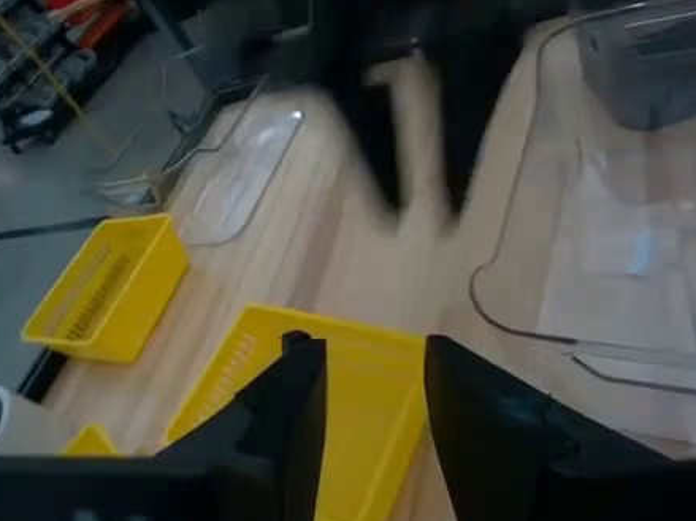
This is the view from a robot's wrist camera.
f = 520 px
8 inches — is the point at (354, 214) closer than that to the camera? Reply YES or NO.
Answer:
NO
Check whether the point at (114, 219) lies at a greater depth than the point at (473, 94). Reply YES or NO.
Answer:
YES
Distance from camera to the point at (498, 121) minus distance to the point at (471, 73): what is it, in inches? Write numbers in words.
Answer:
Twelve inches
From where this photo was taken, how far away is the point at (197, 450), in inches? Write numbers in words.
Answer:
Two inches
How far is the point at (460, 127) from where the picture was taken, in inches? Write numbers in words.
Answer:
Eight inches
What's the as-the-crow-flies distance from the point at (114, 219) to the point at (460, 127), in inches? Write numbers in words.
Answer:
Eighteen inches
